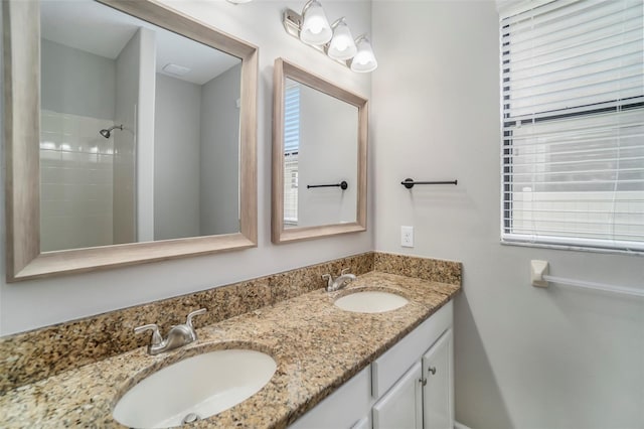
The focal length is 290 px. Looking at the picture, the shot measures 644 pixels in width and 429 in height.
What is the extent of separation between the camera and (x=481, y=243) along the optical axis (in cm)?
146

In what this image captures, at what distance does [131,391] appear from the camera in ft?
2.33

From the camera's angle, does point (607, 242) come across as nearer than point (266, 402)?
No

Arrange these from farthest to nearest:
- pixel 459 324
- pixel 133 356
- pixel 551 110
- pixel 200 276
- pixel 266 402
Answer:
pixel 459 324, pixel 551 110, pixel 200 276, pixel 133 356, pixel 266 402

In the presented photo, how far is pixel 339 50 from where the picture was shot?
4.73ft

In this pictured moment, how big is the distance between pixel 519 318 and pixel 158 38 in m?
1.83

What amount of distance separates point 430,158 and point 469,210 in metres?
0.35

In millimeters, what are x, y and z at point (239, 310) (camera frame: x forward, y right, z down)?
(1097, -307, 360)

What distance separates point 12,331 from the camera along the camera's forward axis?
668 millimetres

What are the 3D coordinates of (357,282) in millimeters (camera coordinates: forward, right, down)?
(1568, 192, 364)

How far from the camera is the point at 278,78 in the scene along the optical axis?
1.21 m

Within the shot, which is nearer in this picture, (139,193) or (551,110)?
(139,193)

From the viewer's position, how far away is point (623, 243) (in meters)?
1.15

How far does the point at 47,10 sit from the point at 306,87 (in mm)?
910

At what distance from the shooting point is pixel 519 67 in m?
1.36

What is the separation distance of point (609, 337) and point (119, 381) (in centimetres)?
171

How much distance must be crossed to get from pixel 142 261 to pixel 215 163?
42cm

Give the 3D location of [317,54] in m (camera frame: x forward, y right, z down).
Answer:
(1.44, -0.02, -0.78)

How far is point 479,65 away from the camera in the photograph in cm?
145

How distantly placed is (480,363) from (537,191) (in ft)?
2.90

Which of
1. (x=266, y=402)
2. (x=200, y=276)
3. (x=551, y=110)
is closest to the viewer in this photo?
(x=266, y=402)

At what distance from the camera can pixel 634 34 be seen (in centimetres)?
112

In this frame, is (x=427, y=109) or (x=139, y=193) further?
(x=427, y=109)
